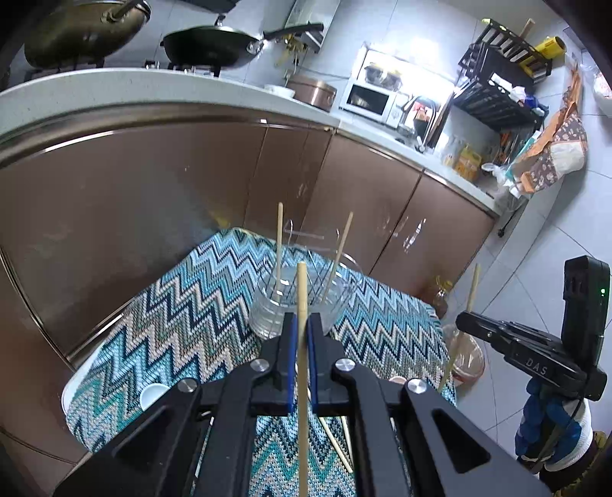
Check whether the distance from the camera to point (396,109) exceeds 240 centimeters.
no
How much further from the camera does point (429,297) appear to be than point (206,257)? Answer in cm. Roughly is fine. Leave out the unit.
60
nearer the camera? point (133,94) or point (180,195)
point (133,94)
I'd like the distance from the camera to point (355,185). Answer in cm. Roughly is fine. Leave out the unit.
106
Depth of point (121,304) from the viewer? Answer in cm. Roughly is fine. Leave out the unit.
31
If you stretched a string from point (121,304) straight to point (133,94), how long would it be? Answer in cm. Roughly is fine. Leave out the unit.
33
